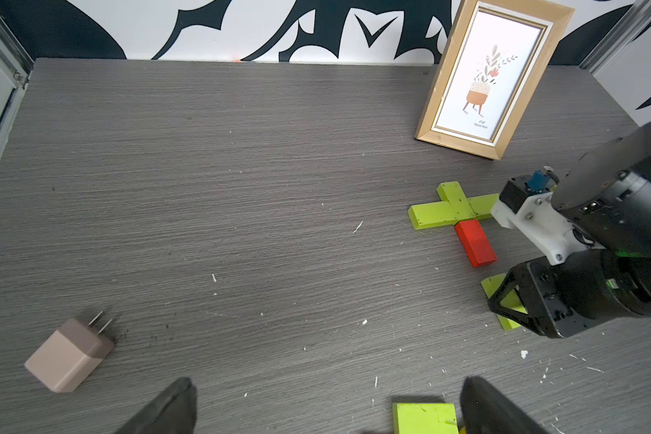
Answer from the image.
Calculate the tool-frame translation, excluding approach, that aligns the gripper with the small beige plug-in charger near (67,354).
224 mm left, then 105 mm down.
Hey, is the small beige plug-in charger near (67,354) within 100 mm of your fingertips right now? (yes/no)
No.
